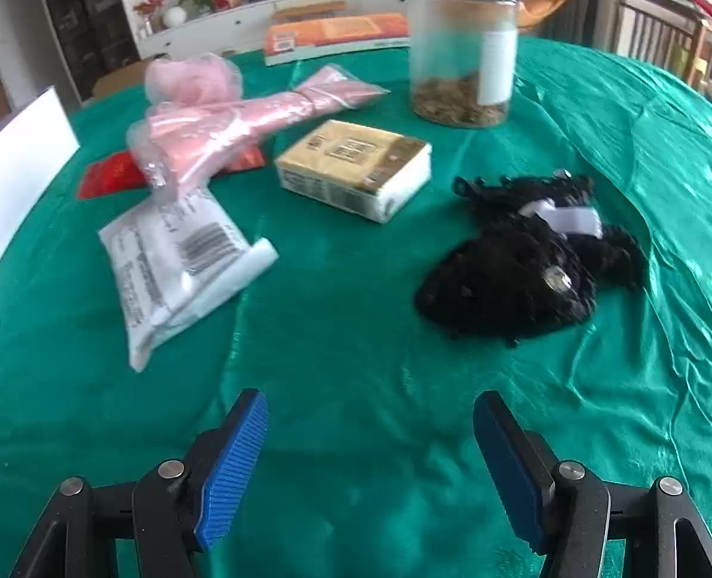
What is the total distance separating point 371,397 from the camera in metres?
0.136

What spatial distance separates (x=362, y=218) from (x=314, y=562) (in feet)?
0.541

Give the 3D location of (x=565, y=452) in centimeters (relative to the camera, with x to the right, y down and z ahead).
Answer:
(7.8, 6.0, 11.1)

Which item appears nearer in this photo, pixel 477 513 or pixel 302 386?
pixel 477 513

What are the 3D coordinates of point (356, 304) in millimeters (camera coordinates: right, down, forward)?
(0, 7, 164)

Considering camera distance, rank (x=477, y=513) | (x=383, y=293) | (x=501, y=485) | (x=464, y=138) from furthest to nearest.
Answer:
(x=464, y=138), (x=383, y=293), (x=477, y=513), (x=501, y=485)

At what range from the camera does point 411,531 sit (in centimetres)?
10.3

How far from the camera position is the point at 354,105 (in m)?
0.263

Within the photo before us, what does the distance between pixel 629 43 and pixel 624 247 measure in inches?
99.84

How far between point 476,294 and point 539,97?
0.282m

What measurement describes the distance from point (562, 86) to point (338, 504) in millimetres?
431

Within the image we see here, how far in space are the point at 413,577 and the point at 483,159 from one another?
0.235 meters

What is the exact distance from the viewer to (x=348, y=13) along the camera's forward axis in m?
2.124

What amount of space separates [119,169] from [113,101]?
1.429ft

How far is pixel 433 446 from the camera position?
12.2 centimetres

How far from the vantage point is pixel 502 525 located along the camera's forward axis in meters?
0.099

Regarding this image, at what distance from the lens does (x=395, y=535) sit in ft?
0.339

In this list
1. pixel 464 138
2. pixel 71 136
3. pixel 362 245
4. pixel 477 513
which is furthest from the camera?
pixel 71 136

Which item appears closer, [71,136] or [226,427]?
[226,427]

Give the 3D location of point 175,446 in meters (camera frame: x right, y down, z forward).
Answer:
(-0.075, 0.064, 0.130)

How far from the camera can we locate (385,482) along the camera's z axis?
0.379ft

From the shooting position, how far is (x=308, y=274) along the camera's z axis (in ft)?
0.584

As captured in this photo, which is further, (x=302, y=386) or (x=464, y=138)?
(x=464, y=138)
